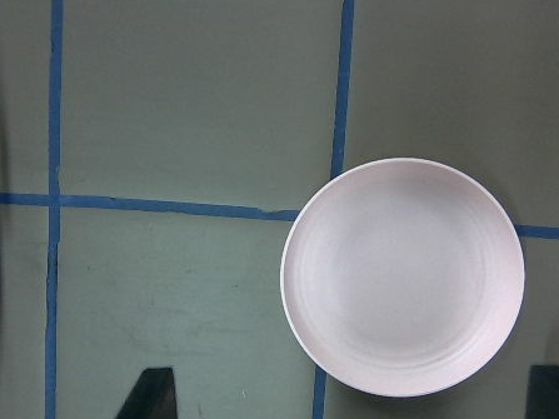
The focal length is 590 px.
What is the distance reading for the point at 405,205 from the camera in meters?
0.48

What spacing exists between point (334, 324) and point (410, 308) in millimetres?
66

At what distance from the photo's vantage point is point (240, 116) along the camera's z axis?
1.608ft

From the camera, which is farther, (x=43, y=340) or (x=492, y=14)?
(x=43, y=340)

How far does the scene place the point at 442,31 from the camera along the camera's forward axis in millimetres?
474

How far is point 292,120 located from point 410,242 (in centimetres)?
14.1

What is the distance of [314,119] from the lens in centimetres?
48.6

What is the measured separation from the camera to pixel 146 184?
1.639 feet

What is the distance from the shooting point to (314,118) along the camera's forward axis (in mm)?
486

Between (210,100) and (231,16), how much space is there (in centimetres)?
6.9

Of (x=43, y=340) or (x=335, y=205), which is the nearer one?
(x=335, y=205)

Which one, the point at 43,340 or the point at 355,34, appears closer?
the point at 355,34

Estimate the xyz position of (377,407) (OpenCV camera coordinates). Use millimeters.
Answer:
(85, 172, 498)

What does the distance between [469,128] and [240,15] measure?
20.7cm

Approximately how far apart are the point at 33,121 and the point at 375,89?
28.6 cm

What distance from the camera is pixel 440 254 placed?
1.580 ft

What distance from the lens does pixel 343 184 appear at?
475 millimetres

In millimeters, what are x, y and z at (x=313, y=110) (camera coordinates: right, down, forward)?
(28, -81, 485)

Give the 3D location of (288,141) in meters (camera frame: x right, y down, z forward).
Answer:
(0.007, -0.056, 0.489)

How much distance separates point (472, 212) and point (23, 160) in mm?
375

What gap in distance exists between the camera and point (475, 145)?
477 mm
